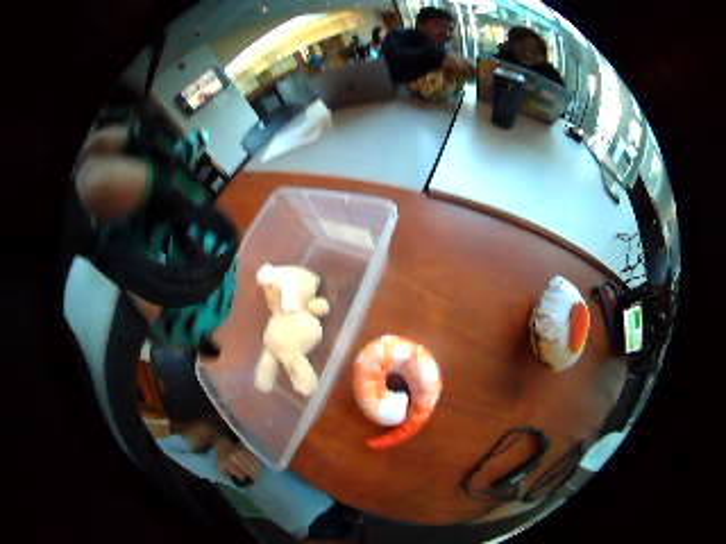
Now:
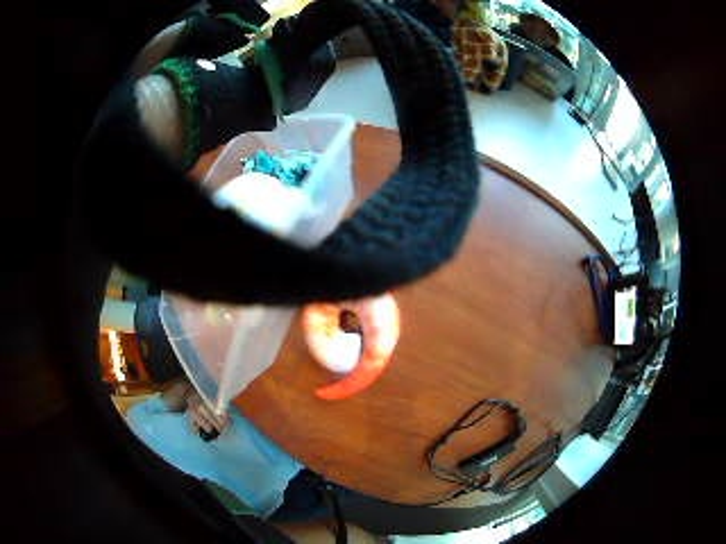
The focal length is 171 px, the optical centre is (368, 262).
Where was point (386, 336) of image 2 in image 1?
[432, 392]
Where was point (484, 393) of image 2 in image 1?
[511, 423]
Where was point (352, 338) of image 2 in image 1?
[400, 396]
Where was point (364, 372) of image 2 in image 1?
[413, 424]
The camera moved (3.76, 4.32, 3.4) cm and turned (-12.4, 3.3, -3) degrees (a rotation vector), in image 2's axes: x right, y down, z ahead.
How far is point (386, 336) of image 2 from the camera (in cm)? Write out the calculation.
Same point in image 1: (432, 392)
Lens distortion: too large to triangulate
Depth by eye: about 16.4 cm
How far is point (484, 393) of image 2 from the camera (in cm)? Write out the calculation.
Same point in image 1: (511, 423)
Lens distortion: too large to triangulate
Depth by eye: about 15.8 cm
